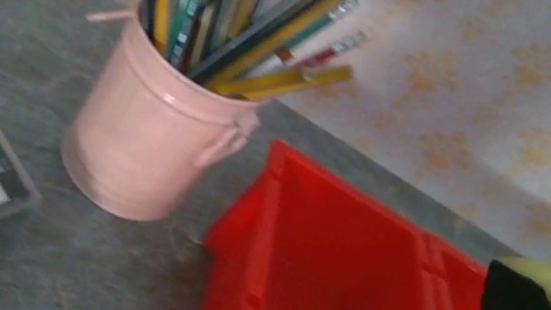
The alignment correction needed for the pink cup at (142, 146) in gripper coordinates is 3.6 cm left and 9.7 cm down.
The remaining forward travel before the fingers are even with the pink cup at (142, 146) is 19.8 cm.
